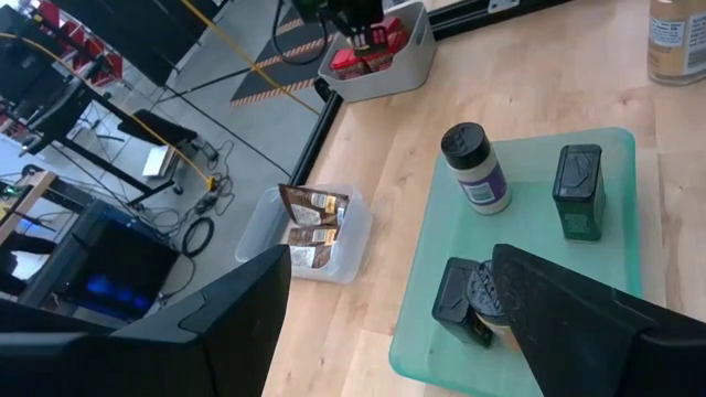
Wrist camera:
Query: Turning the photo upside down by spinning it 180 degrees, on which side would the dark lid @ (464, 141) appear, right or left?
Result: left
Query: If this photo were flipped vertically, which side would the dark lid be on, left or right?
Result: right
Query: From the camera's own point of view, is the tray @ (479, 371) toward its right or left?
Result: right
